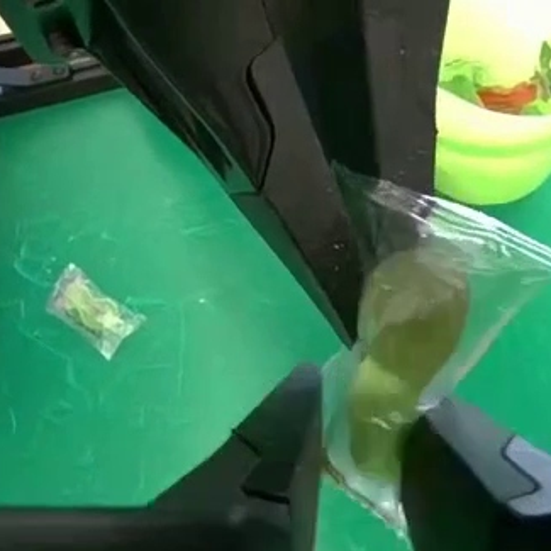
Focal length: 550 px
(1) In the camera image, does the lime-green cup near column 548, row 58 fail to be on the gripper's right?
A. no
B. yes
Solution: A.
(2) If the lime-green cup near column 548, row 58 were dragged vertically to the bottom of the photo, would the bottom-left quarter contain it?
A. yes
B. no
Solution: B.
